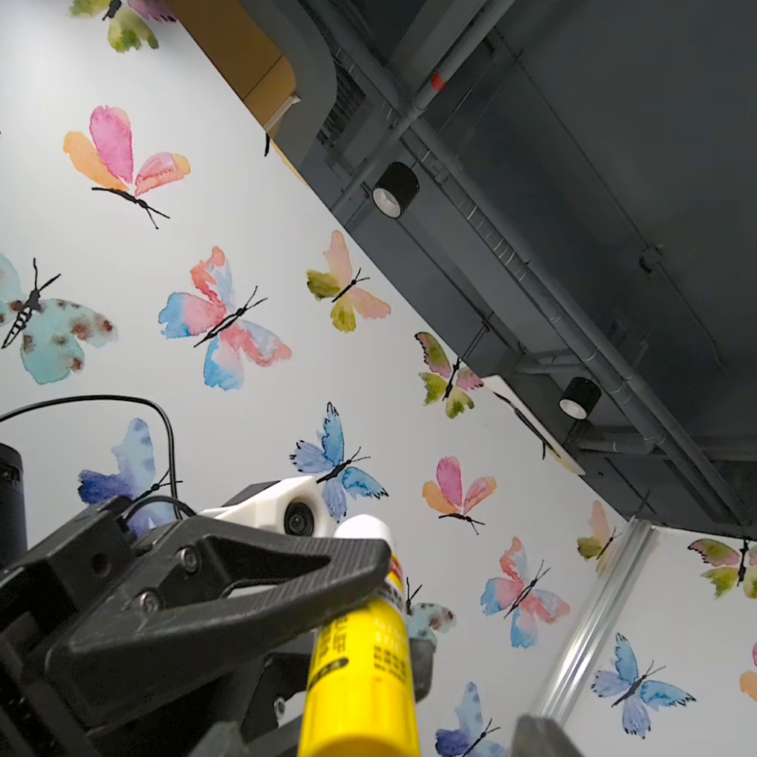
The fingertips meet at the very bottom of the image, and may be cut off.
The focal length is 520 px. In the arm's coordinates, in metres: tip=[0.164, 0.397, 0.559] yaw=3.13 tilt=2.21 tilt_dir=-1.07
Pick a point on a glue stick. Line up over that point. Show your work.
Glue stick: pixel (363, 722)
Going straight down, the gripper lands at: (373, 754)
Gap right in the picture ≈ -0.004 m
Gap up in the picture ≈ -0.005 m (measured parallel to the ground, though from here the point appears above the landing spot)
Picture right, in the arm's axes = (cos(yaw), sin(yaw)) = (cos(3.13), sin(3.13)) = (-1.000, 0.012)
Picture up, in the arm's axes = (-sin(yaw), cos(yaw)) = (-0.012, -1.000)
Move = gap right · picture right + gap up · picture up = -0.004 · (-1.000, 0.012) + (-0.005) · (-0.012, -1.000) = (0.004, 0.005) m
Target = tip + move = (0.164, 0.397) + (0.004, 0.005) = (0.168, 0.402) m
Distance to move = √(0.004² + 0.005²) = 0.006 m
Lined up already (within 0.02 m)? 0.006 < 0.02, so yes
